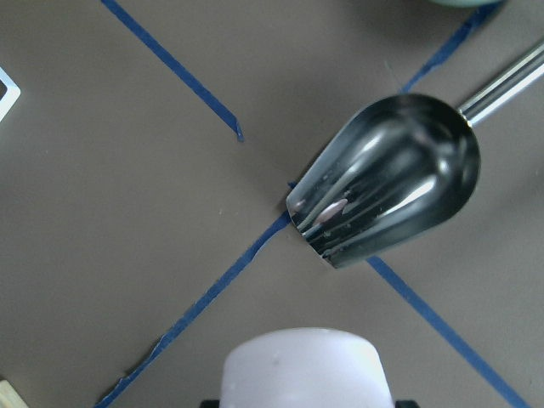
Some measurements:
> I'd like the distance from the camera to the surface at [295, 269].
13.4 inches
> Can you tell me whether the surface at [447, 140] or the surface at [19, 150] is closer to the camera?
the surface at [447, 140]
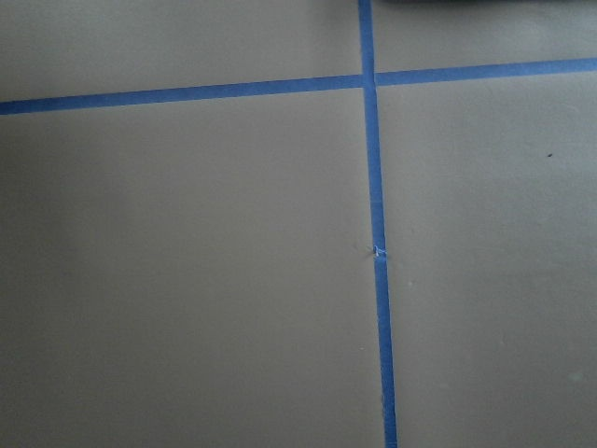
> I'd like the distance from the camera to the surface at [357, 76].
13.1 inches
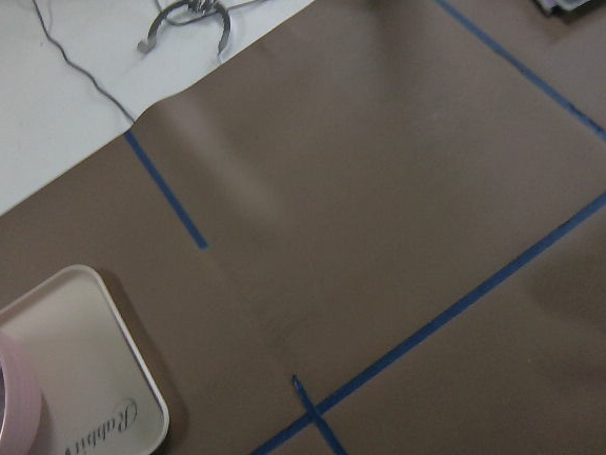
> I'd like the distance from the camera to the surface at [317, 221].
20.3 inches
